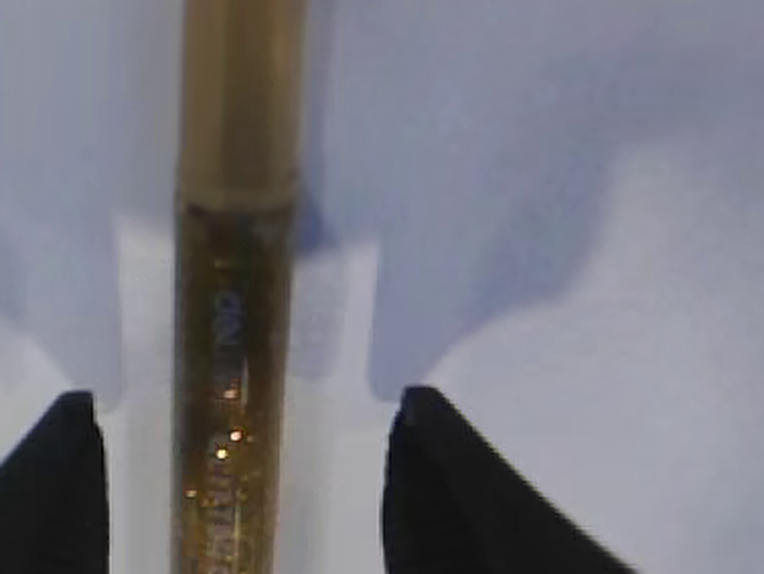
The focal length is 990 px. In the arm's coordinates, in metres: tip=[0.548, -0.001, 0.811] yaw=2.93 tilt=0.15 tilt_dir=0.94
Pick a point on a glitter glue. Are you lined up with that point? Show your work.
Glitter glue: pixel (232, 372)
Where the gripper would land: (243, 404)
Error right in the picture ≈ -0.001 m
Error up in the picture ≈ 0.005 m
Picture right, in the arm's axes = (cos(yaw), sin(yaw)) = (cos(2.93), sin(2.93)) = (-0.978, 0.210)
Picture up, in the arm's axes = (-sin(yaw), cos(yaw)) = (-0.210, -0.978)
Move = error right * picture right + error up * picture up = -0.001 * (-0.978, 0.210) + 0.005 * (-0.210, -0.978) = (0.000, -0.005) m
Goal = tip + move = (0.548, -0.001) + (0.000, -0.005) = (0.548, -0.006) m
Length of the move = sqrt(0.000^2 + (-0.005)^2) = 0.005 m
Lined up (within 0.02 m)? 0.005 < 0.02, so yes
